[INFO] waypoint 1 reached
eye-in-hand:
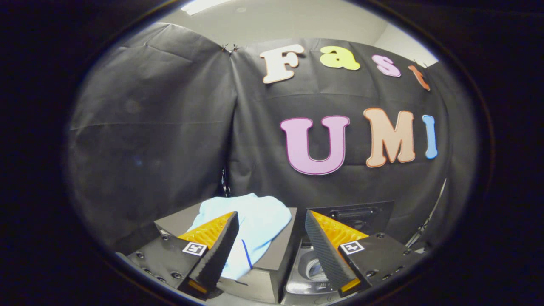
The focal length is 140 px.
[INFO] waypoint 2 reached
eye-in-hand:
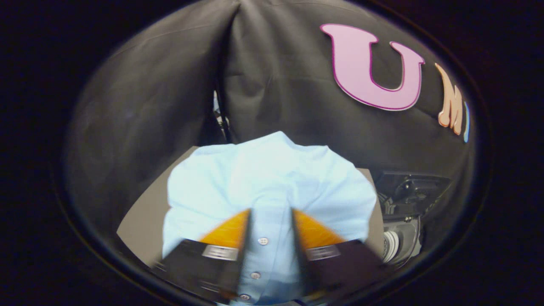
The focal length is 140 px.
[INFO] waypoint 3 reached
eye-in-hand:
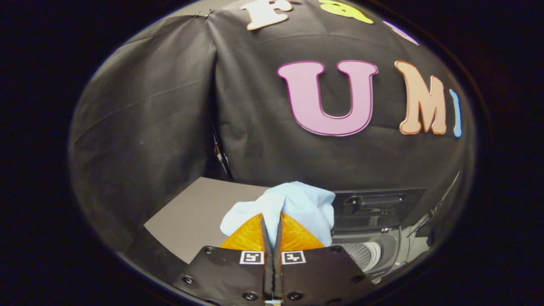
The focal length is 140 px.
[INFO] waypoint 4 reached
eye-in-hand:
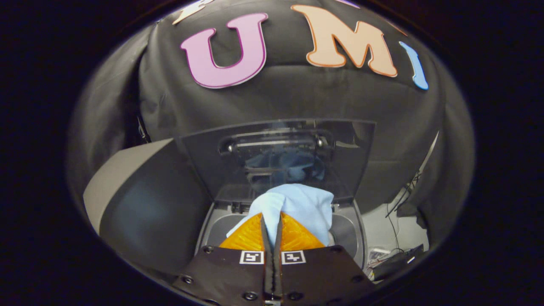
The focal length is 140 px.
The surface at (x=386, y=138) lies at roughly 373 mm from the camera.
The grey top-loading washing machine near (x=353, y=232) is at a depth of 219 mm.
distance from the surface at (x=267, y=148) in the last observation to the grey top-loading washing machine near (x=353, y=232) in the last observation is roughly 265 mm
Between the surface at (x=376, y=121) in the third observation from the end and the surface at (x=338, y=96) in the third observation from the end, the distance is 134 mm.
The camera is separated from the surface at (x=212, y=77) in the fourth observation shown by 294 mm.
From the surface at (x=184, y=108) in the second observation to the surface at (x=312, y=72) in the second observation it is 306 mm.
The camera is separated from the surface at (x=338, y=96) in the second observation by 288 mm.
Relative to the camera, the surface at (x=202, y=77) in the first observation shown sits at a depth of 472 mm.
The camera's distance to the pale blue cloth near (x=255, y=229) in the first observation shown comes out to 278 mm.
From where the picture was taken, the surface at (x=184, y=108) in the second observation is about 231 mm away.
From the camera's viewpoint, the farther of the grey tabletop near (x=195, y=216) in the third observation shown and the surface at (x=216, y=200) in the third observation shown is the surface at (x=216, y=200) in the third observation shown.
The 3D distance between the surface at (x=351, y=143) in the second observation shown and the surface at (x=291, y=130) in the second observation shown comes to 188 mm.
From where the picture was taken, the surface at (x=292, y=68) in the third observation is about 318 mm away.
